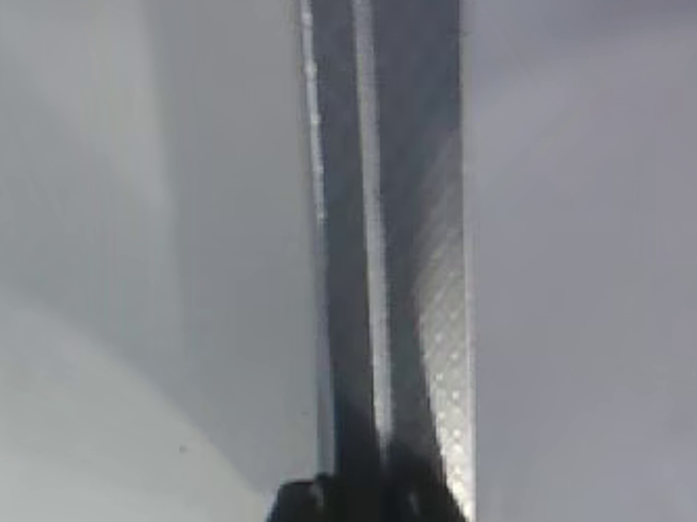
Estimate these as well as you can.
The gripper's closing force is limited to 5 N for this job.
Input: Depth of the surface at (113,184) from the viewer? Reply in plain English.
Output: The z-distance from the camera to the surface at (113,184) is 107 millimeters.
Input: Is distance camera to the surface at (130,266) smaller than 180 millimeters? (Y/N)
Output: Y.
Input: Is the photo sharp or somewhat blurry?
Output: It is somewhat blurry, with little fine detail visible.
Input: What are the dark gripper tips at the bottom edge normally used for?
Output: Gripping and holding objects
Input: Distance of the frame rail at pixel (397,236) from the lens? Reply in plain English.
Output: The depth of the frame rail at pixel (397,236) is 104 millimeters.
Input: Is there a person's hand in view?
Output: No, there is no hand.
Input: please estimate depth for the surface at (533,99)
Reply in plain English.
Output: In camera coordinates, the surface at (533,99) has a depth of 101 millimeters.
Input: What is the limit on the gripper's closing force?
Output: 5 N
